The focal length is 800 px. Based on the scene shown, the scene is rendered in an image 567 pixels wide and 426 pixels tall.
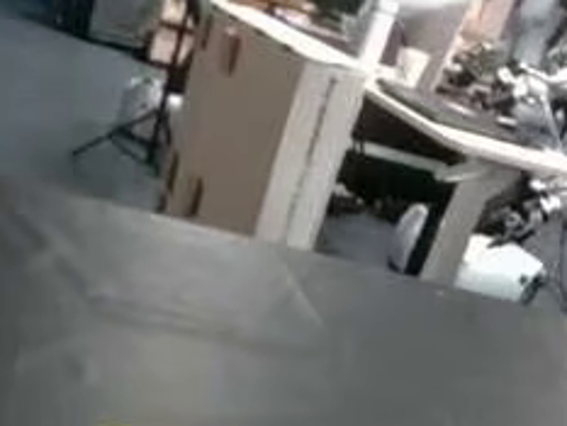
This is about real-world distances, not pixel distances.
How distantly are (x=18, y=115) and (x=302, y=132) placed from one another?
276.9 cm

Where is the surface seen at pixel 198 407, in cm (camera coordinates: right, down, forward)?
(-4.5, 10.2, 41.2)

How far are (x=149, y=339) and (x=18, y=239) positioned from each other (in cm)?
13.3

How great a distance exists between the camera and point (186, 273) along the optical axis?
1.855 feet

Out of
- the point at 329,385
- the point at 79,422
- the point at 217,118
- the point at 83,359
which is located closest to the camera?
the point at 79,422

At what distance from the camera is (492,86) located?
2.880 meters

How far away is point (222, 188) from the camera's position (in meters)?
1.539

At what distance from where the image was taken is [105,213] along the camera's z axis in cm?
62.7

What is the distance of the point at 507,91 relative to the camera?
285.4 centimetres

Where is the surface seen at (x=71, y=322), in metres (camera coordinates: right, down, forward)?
(-0.123, 0.063, 0.449)

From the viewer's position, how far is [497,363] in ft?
1.968

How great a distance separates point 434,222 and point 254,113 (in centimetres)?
129.0

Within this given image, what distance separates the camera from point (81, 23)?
638.1 centimetres

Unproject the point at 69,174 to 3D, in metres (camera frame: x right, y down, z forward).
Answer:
(-0.880, -0.159, 3.201)

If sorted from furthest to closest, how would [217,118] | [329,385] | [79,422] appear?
[217,118] → [329,385] → [79,422]

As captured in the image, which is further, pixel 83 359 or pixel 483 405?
pixel 483 405

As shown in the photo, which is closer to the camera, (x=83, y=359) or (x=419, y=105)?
(x=83, y=359)

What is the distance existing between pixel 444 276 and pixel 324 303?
1188mm

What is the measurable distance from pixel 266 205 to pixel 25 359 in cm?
94.5

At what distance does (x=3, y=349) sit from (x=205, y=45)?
1.453 meters

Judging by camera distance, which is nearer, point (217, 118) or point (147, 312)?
point (147, 312)

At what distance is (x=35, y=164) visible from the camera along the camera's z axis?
10.453ft

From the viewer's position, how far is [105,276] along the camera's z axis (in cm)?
51.9
